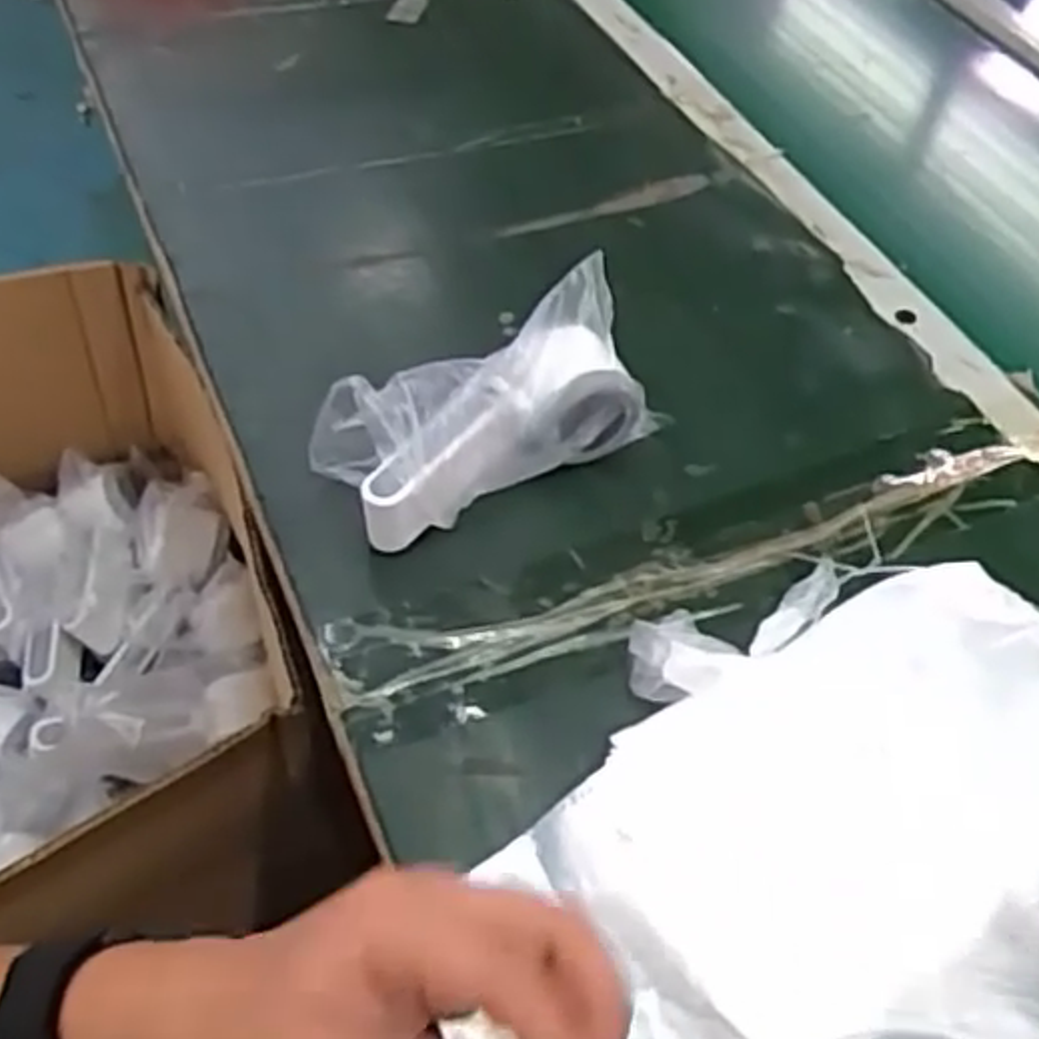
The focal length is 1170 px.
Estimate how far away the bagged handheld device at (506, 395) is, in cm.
61.0
